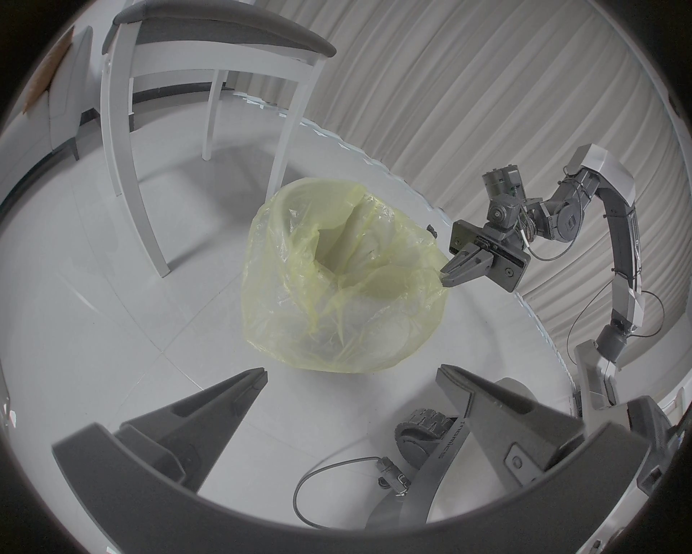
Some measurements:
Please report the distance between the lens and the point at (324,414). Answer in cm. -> Approximately 30.0 centimetres.
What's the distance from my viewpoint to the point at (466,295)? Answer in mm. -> Approximately 779 millimetres.
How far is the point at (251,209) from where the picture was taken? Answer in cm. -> Approximately 49.0 centimetres.
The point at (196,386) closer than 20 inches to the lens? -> Yes.
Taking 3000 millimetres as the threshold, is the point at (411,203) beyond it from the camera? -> No.
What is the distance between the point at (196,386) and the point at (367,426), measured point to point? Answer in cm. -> Approximately 32.8 centimetres.
